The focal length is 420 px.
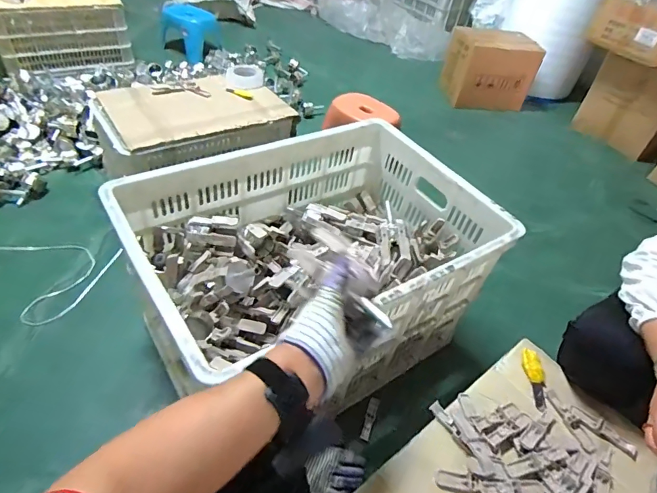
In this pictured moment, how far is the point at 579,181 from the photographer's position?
197.6 cm

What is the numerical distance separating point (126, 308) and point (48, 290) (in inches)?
8.34

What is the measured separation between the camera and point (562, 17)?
2.246 metres

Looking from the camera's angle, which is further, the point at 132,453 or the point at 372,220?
the point at 372,220

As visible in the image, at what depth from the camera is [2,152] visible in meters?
1.362

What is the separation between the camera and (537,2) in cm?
230.8

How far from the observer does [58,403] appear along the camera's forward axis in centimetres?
89.6

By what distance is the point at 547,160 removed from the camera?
2.139 meters

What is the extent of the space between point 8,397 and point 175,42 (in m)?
1.980

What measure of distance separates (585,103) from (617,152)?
276mm

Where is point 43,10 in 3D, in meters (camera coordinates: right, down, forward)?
(-1.165, -0.963, 1.723)

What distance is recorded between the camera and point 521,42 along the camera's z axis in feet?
6.656

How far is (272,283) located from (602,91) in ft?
6.378

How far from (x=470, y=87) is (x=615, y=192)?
0.818 metres

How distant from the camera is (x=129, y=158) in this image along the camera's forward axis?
106.6 cm

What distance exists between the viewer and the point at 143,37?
2073 mm

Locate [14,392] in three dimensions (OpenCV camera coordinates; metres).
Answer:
(-0.628, 0.291, 0.844)

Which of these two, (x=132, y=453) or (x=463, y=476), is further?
(x=463, y=476)

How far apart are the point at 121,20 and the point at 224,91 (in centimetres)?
95.2

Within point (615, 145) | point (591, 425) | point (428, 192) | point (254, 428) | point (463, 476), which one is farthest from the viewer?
point (615, 145)

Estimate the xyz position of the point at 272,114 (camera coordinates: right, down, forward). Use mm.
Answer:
(-170, -399, 1275)

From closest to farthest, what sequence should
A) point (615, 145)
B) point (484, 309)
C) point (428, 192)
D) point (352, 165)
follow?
point (428, 192) → point (352, 165) → point (484, 309) → point (615, 145)

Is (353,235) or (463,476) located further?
(353,235)
